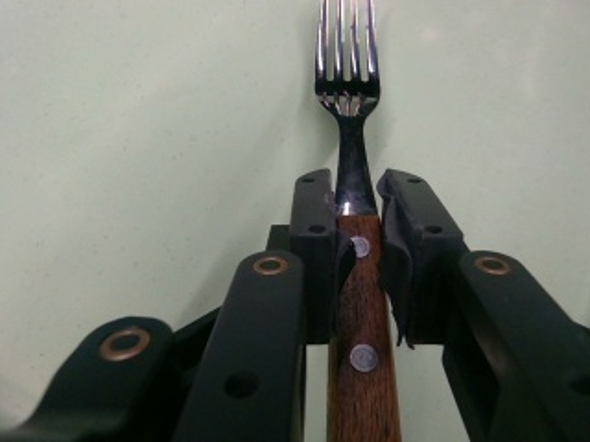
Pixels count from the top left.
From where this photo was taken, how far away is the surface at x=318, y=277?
8.2 centimeters
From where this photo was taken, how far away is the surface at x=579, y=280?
14.2 centimeters
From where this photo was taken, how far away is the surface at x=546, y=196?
15.1 centimeters
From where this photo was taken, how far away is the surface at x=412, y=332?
8.0 centimeters
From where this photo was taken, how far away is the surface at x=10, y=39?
15.6 centimeters
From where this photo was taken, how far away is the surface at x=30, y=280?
13.1 centimeters
